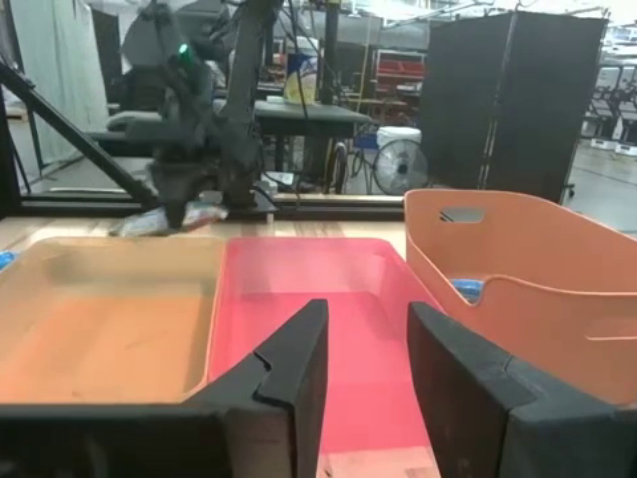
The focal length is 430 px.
please estimate depth for the point at (378, 327)
Give it in m.
It's 0.4 metres away.

Which is farther away in this picture, the point at (461, 125) or the point at (78, 113)?
The point at (78, 113) is further away.

Estimate depth: the point at (453, 130). Give it in m.
Approximately 3.1 metres.

Could you estimate how far the point at (309, 47) is from the camera (m)?
Looks like 1.4 metres.

Please determine how far apart the point at (378, 327) and the point at (453, 130) are. Give it in m.
About 3.0 metres.

Could you estimate how far the point at (442, 53) is from the camera (m)?
Close to 3.2 metres.

How far away from the viewer does the point at (495, 79) sit (m)?
Its depth is about 2.7 metres.

